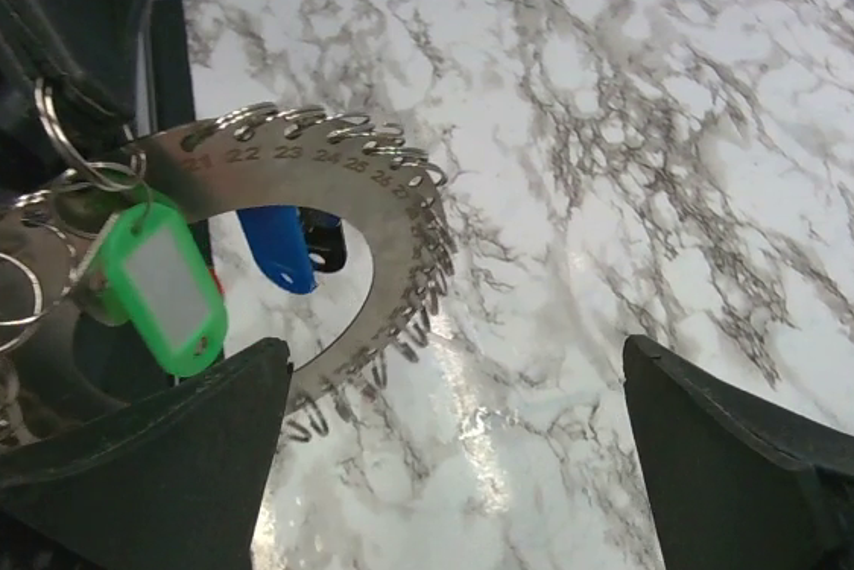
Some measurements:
<question>Does the end effector need a leftward or rightward shift to align with the green key @ (149, 265)?</question>
<answer>left</answer>
<question>Range to the green key @ (149, 265)?</question>
<answer>roughly 12.8 cm</answer>
